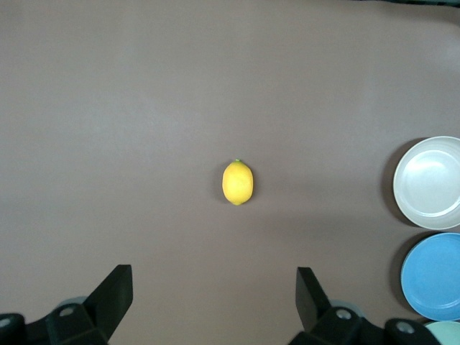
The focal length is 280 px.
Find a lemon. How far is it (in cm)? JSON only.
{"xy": [237, 179], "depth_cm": 54.6}
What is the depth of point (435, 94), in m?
0.591
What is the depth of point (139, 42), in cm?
58.2
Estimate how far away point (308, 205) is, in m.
0.607
